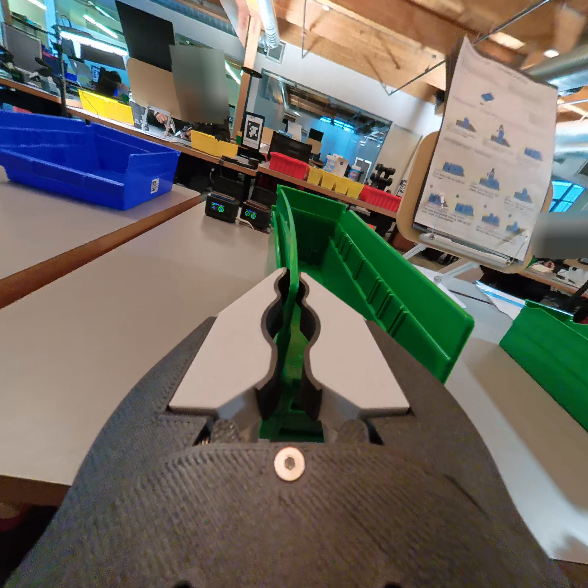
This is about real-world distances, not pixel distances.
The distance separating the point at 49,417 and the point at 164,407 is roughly 178 millimeters.
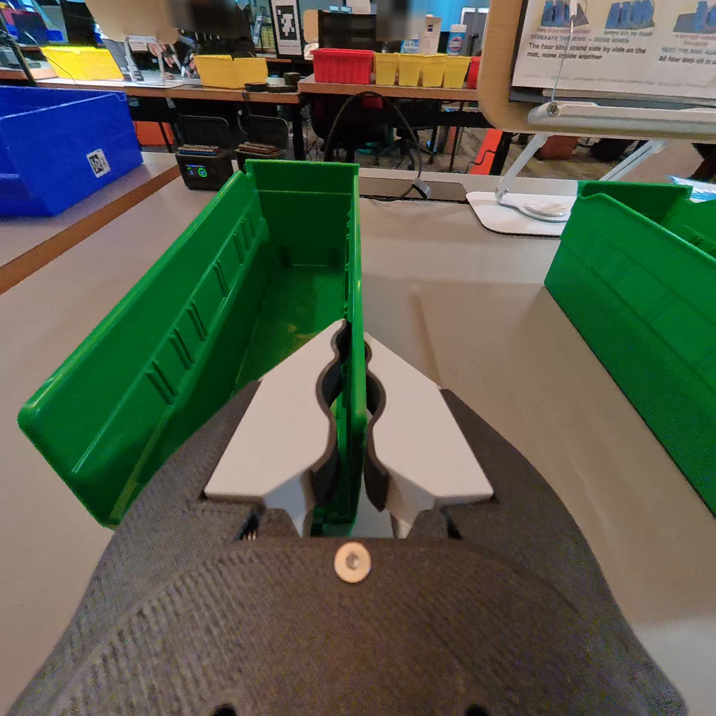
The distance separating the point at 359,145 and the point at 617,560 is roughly 2447 millimeters.
